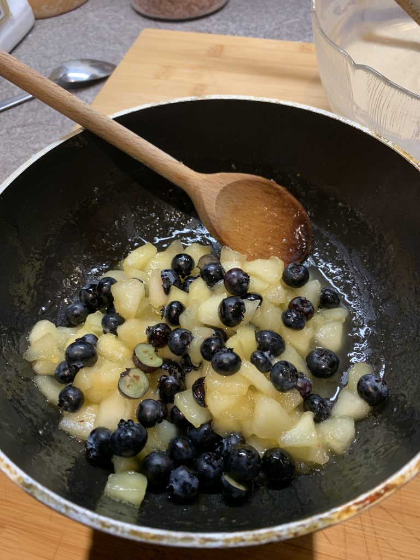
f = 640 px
The real width of the blueberry at <183, 484> is roughly 1.5 centimetres.
The blueberry at <183, 484> appears at a camera distance of 24.3 centimetres.
